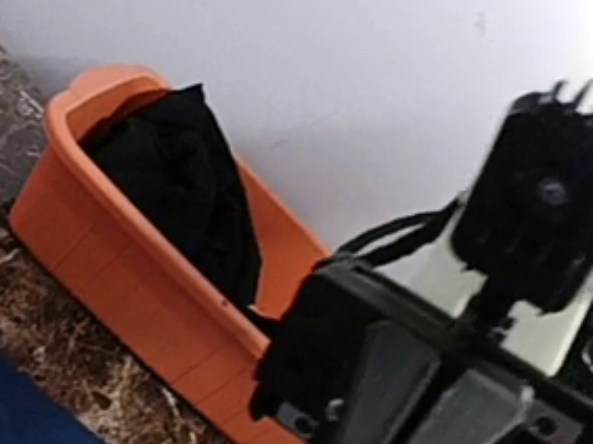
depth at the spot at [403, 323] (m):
0.186
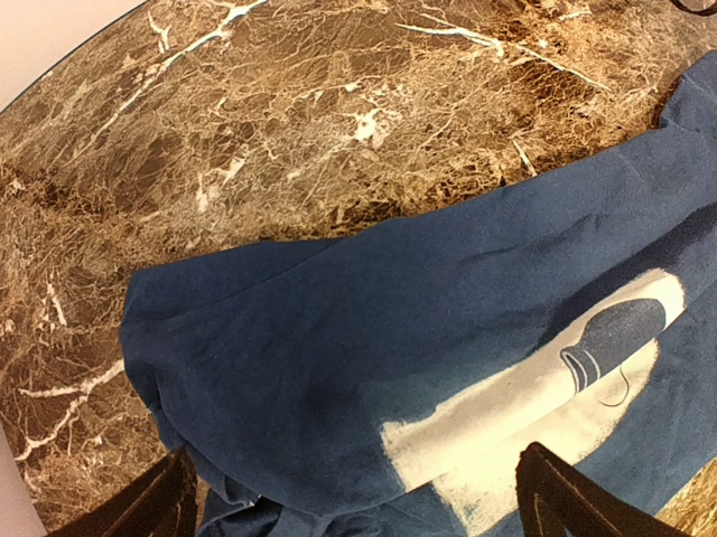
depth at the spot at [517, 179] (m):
0.221
